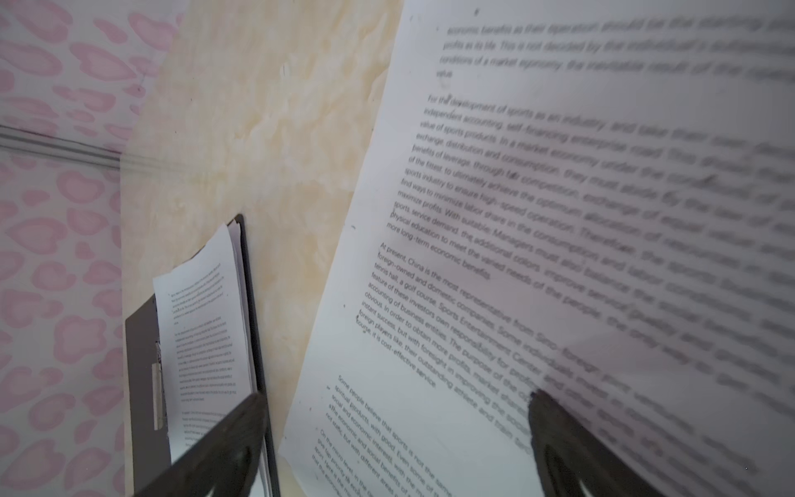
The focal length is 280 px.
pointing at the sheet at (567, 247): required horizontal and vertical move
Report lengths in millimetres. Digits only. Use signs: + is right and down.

+63, -44

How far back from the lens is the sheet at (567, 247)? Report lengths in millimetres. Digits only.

99

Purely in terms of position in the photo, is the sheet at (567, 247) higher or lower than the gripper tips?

higher

